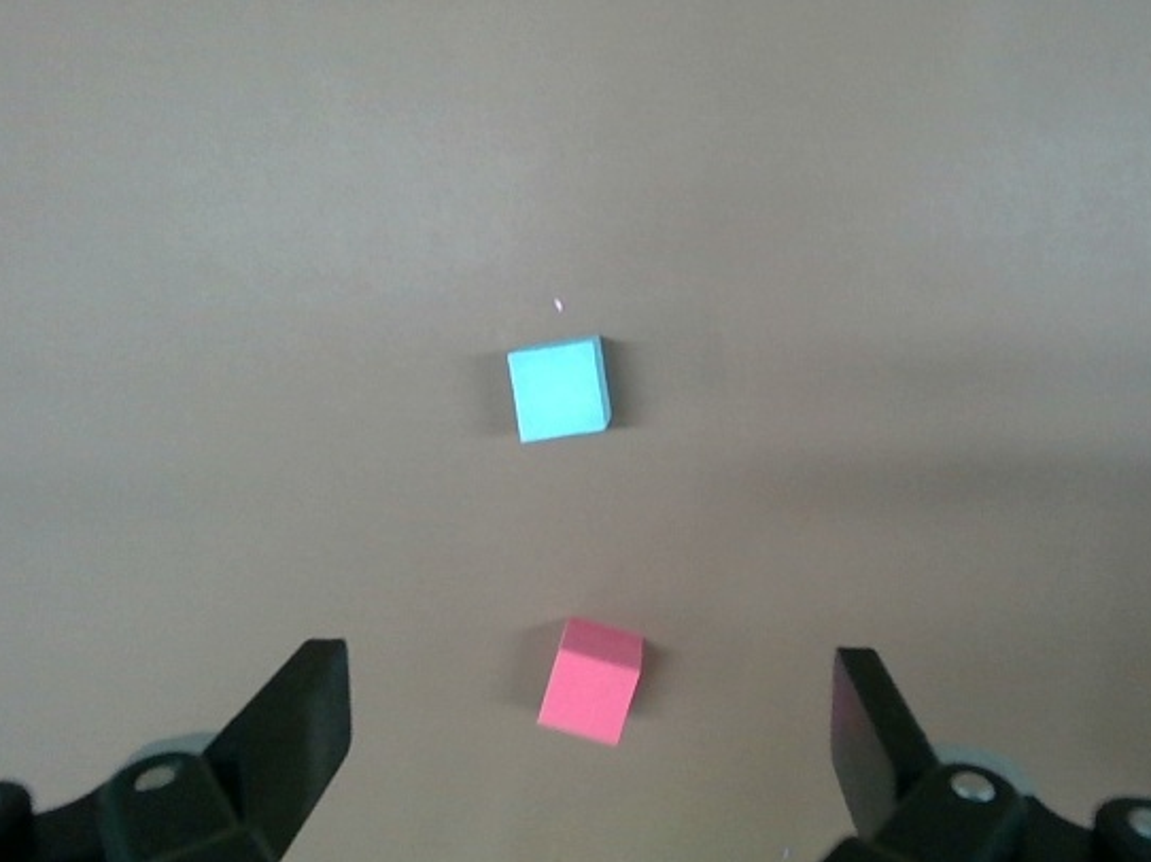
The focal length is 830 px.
(1) Looking at the picture, what's the actual width of the pink block seen at (597, 667)? Measure in cm. Use a full sentence.
Solution: The physical width of the pink block seen at (597, 667) comes out to 6.1 cm.
